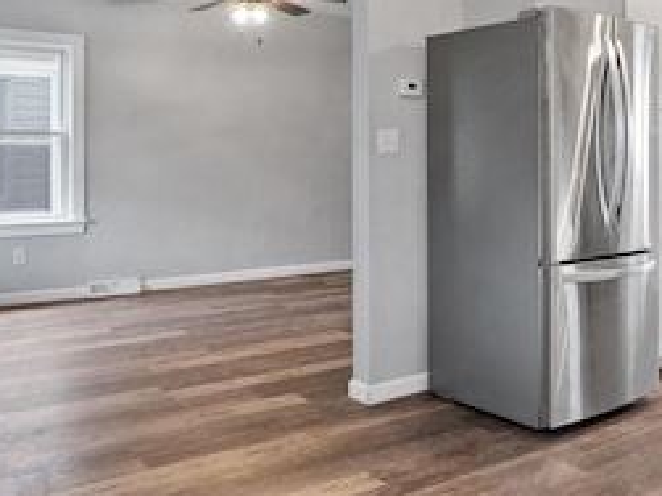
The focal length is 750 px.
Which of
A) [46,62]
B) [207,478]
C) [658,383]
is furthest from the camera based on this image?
[46,62]

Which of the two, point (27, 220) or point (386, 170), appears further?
point (27, 220)

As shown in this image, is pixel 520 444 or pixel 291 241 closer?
pixel 520 444

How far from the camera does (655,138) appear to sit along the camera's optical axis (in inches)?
142

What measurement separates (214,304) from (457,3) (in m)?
3.44

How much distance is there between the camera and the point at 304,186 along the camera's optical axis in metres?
7.86

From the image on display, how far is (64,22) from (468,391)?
485cm

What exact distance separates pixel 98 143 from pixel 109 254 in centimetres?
95

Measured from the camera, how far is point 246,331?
5.44 metres

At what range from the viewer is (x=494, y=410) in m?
3.41

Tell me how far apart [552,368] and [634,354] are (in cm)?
50

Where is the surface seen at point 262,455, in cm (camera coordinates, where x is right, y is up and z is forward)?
(-24, -81, 321)

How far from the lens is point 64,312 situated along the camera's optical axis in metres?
6.27

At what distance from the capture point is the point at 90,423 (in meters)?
3.71

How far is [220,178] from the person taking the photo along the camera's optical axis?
7424 mm

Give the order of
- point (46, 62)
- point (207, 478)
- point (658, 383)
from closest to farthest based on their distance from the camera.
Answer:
1. point (207, 478)
2. point (658, 383)
3. point (46, 62)

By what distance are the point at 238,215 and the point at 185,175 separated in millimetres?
625

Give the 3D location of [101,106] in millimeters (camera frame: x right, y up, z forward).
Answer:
(-1887, 1242, 6862)

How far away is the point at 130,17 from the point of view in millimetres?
6875

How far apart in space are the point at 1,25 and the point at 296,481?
4.97m

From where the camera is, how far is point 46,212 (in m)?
6.85

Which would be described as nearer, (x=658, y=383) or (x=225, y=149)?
(x=658, y=383)

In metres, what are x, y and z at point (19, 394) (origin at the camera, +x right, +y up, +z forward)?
(-1.48, -0.70, 4.21)
